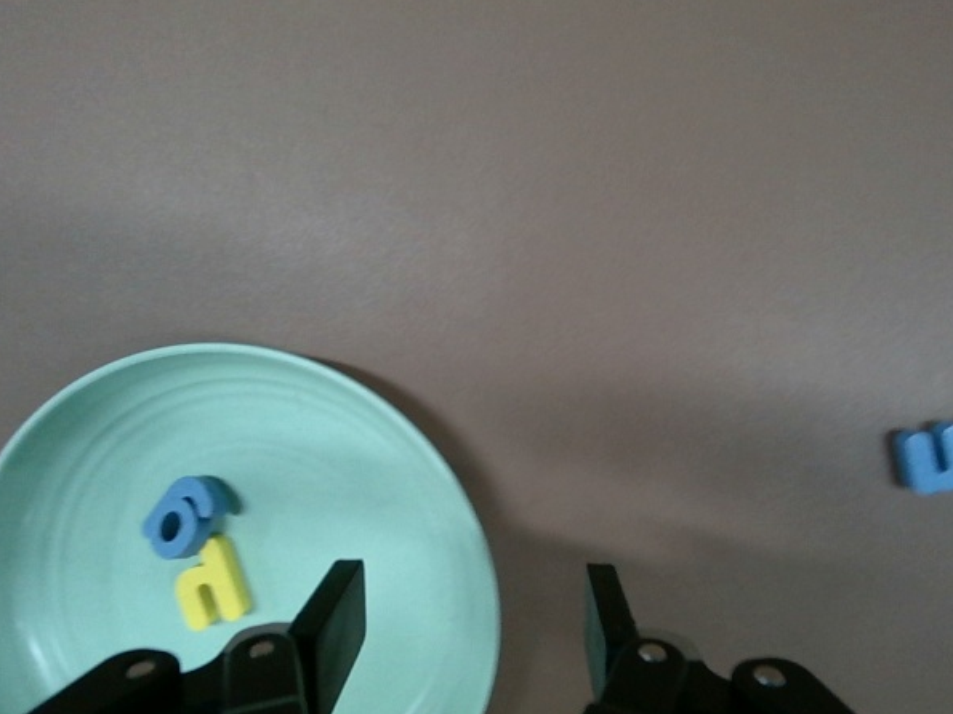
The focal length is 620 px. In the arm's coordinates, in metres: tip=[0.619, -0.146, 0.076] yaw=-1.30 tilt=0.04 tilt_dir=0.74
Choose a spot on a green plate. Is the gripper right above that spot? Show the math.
Green plate: at (335, 477)
Spot straight below the gripper: (486, 548)
Offset right in the image ≈ -0.061 m
Offset up in the image ≈ 0.021 m
Image right, in the arm's axes = (cos(yaw), sin(yaw)) = (cos(-1.30), sin(-1.30)) = (0.267, -0.964)
Image up, in the arm's axes = (-sin(yaw), cos(yaw)) = (0.964, 0.267)
Move = offset right × image right + offset up × image up = -0.061 × (0.267, -0.964) + 0.021 × (0.964, 0.267) = (0.004, 0.064) m
Goal = tip + move = (0.619, -0.146) + (0.004, 0.064) = (0.623, -0.082) m
Length of the move = √(0.004² + 0.064²) = 0.064 m
Lined up (within 0.02 m)? 0.064 ≥ 0.02, so no
